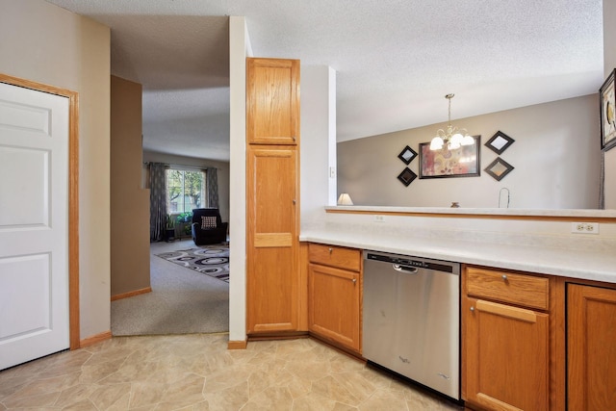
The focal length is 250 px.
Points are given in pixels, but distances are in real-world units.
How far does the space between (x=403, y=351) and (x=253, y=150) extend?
1.80m

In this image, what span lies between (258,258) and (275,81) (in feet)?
4.90

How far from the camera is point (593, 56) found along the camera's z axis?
2568 millimetres

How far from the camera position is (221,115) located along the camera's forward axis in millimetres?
4301

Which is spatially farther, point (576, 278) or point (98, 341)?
point (98, 341)

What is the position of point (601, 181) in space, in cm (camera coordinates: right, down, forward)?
(391, -32, 335)

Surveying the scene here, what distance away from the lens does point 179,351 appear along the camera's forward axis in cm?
195

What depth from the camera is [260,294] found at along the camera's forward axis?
6.84 ft

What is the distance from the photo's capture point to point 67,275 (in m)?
1.96

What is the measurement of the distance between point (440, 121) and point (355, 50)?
3073 millimetres

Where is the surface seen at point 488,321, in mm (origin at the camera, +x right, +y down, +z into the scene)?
(917, 587, 1275)

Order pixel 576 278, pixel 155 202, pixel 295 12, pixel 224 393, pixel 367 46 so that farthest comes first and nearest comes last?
pixel 155 202, pixel 367 46, pixel 295 12, pixel 224 393, pixel 576 278

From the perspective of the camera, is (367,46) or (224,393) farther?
(367,46)

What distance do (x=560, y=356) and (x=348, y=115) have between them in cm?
410

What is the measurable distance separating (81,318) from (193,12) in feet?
8.47

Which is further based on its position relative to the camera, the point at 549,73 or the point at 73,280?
the point at 549,73

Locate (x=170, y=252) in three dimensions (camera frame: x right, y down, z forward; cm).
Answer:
(-315, 108, 577)

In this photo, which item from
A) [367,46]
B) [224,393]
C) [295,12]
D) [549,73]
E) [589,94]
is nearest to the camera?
[224,393]

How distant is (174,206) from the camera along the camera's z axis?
7.97 metres

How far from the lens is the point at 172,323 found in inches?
94.4

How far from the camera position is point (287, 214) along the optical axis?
2.11 metres

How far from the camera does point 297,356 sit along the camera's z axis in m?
1.89

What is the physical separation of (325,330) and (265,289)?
1.92ft
